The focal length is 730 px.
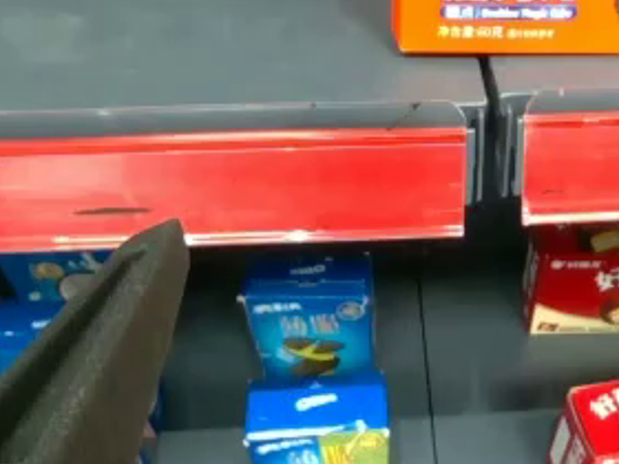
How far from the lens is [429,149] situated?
10.50 inches

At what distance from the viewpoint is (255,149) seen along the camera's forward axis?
27.3cm

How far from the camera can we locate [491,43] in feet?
0.901

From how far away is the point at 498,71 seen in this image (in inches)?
10.74

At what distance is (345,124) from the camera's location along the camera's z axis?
0.268 m
